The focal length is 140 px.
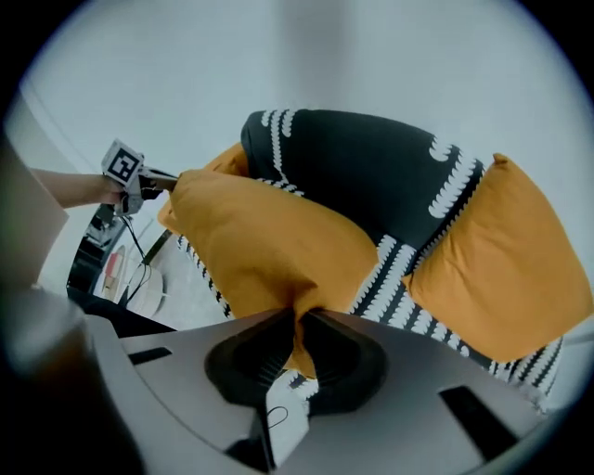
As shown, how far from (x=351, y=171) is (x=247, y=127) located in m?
0.536

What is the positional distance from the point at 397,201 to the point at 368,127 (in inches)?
8.25

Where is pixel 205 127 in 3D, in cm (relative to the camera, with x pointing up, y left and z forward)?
(87.3, 74.4, 81.4)

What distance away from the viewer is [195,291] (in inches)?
32.32

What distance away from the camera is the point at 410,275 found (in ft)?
1.046

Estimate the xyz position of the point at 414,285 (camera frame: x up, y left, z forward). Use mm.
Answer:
(-119, -287, 285)

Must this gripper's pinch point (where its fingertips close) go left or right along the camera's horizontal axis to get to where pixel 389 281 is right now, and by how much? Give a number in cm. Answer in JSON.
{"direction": "right", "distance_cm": 25.6}

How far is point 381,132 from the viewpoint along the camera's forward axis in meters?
0.265

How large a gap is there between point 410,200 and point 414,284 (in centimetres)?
21.3

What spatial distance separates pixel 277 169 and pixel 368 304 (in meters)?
0.601

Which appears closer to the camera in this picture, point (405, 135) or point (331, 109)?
point (405, 135)

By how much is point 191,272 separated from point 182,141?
1.088 meters

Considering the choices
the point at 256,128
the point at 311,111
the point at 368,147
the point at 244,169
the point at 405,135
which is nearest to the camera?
the point at 405,135

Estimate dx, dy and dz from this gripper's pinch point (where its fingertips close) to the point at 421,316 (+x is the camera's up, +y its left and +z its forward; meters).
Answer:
(-0.151, -0.322, 0.158)

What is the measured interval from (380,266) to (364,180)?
0.836 feet

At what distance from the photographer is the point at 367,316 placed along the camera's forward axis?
1.013ft

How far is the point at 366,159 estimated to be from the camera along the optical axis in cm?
32.4

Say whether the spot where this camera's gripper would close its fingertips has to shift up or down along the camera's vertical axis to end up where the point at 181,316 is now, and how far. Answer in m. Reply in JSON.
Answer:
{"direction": "down", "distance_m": 0.510}

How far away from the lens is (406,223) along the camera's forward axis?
0.343 m

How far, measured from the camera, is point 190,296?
0.809 metres

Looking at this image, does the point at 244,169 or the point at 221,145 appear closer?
the point at 244,169

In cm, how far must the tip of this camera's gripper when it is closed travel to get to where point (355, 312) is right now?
29.9

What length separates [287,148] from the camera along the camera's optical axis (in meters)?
0.474

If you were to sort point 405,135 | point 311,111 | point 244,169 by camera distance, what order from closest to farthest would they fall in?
1. point 405,135
2. point 311,111
3. point 244,169

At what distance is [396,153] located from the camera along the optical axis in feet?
0.870

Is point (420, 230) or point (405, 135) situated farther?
point (420, 230)

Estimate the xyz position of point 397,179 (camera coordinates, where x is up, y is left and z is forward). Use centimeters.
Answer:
(14.7, -24.7, 29.7)
